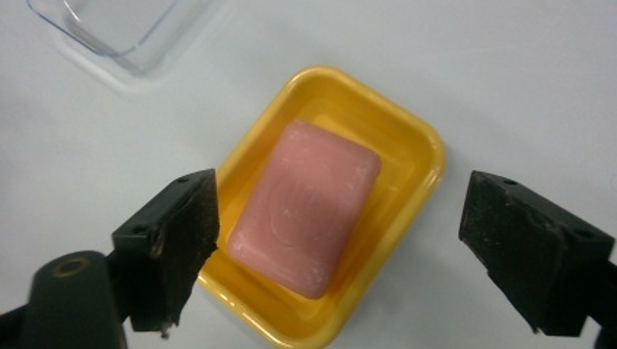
Between the spot at (157, 105) and the spot at (274, 140), the one that lies farther from the camera is the spot at (157, 105).
The camera depth at the spot at (476, 282) is 175 millimeters.
The spot at (175, 86) is at a depth of 213 millimeters.
Judging by eye, the spot at (412, 101) is 201 millimeters from the camera.
Measured from the camera, the farther of the spot at (42, 327) and the spot at (380, 234) is the spot at (380, 234).
